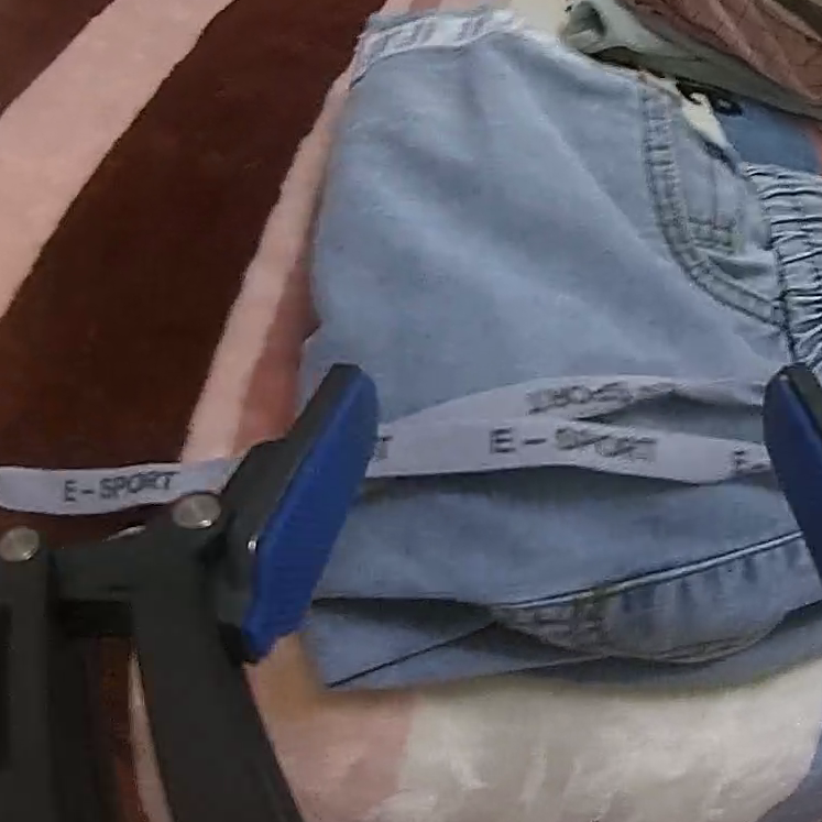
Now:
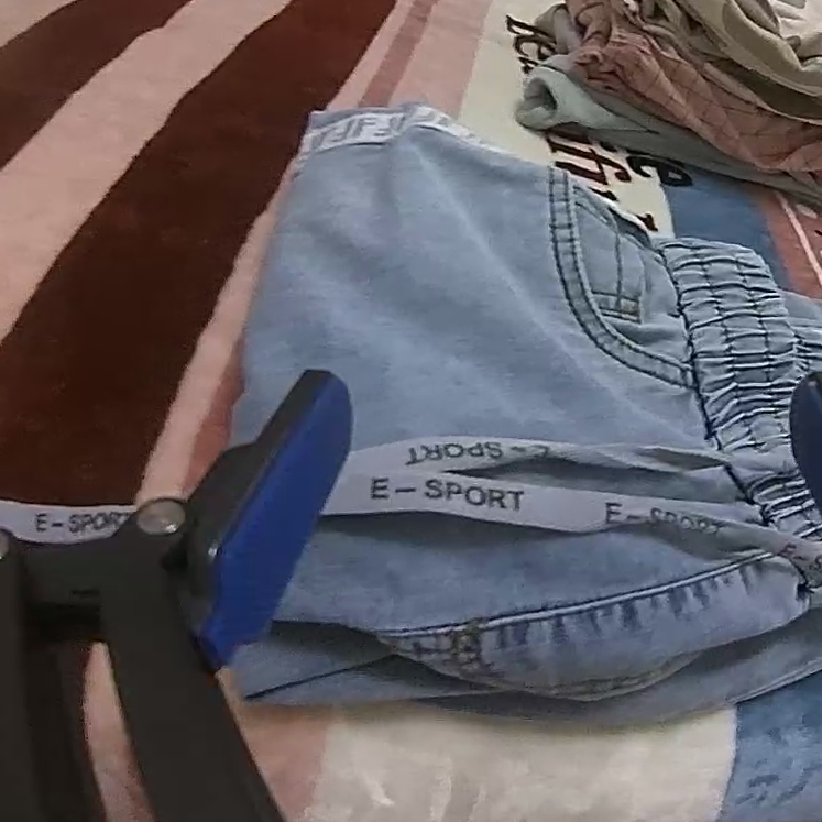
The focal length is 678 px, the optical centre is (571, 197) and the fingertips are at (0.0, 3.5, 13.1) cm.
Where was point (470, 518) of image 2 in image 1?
[599, 471]
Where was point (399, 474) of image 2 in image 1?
[524, 424]
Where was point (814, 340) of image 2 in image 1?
out of view
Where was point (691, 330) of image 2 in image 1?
[782, 266]
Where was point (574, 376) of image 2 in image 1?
[685, 311]
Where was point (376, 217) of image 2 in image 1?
[462, 129]
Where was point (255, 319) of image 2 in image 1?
[319, 246]
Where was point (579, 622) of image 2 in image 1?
[704, 581]
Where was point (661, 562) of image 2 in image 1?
[778, 513]
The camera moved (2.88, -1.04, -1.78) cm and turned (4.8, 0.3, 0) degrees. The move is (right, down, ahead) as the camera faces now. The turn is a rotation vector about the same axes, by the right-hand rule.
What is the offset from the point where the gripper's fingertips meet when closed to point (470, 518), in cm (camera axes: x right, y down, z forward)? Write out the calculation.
In image 1: (599, 471)
Lens distortion: too large to triangulate
Estimated depth ≈ 16.2 cm
Right of the camera ≈ -2.7 cm
Down from the camera ≈ 8.4 cm
Offset = (right, down, depth) - fingertips = (-2.7, 8.4, 16.2) - (0.0, 3.5, 13.1) = (-2.7, 4.9, 3.1) cm
Between the fingers? no
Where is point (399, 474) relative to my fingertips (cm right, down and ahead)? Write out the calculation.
In image 1: (524, 424)
Lens distortion: too large to triangulate
Estimated depth ≈ 16.1 cm
Right of the camera ≈ -4.5 cm
Down from the camera ≈ 7.2 cm
Offset = (right, down, depth) - fingertips = (-4.5, 7.2, 16.1) - (0.0, 3.5, 13.1) = (-4.5, 3.7, 3.0) cm
Between the fingers? no
